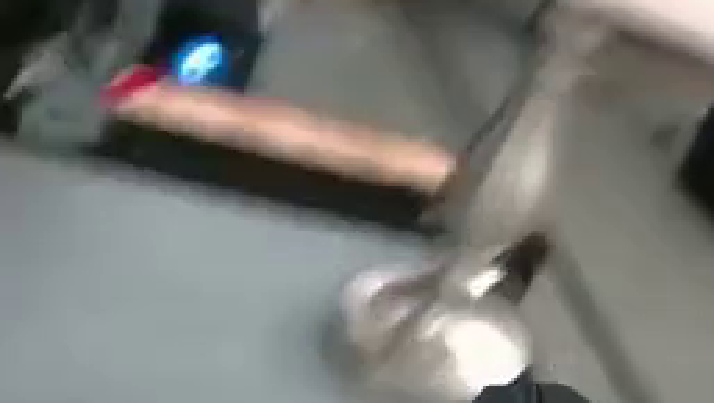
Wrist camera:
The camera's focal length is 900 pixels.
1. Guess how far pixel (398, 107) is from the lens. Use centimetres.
324.0 cm
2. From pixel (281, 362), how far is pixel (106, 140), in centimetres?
23.1 cm
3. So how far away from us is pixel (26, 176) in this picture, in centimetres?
62.6 cm
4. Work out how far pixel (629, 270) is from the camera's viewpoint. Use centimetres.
289.5 cm
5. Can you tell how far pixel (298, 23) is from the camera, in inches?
142.3 in
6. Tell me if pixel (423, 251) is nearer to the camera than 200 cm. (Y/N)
Y
